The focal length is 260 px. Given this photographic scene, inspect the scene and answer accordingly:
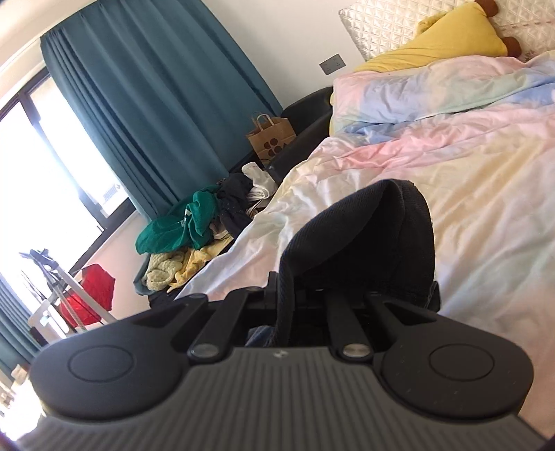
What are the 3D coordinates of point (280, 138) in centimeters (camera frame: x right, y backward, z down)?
(-1.4, -163.8, -50.7)

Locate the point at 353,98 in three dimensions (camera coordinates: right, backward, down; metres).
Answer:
(0.262, -0.867, -0.438)

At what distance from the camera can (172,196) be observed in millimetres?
1594

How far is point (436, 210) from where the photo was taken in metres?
0.359

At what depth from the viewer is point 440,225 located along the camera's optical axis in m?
0.337

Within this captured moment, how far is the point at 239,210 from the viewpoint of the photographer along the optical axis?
51.00 inches

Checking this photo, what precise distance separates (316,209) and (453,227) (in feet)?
1.054

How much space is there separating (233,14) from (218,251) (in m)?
1.715

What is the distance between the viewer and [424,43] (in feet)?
2.200

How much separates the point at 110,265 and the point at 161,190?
25.86 inches

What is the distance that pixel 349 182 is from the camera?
60.4cm

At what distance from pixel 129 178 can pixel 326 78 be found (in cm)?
141.3

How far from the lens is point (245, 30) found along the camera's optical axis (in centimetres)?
158.0

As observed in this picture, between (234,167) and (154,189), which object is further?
(234,167)

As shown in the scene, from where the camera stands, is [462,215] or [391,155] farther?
[391,155]

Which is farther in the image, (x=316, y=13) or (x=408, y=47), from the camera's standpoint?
(x=316, y=13)

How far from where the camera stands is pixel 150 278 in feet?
4.307

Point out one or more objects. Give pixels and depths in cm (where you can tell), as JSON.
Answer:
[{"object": "yellow pillow", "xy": [447, 41], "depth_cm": 58.9}, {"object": "pastel bed cover", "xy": [485, 194], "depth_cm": 30.9}, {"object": "shorts", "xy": [374, 239]}, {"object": "paper bag", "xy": [270, 138], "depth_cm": 164.3}]
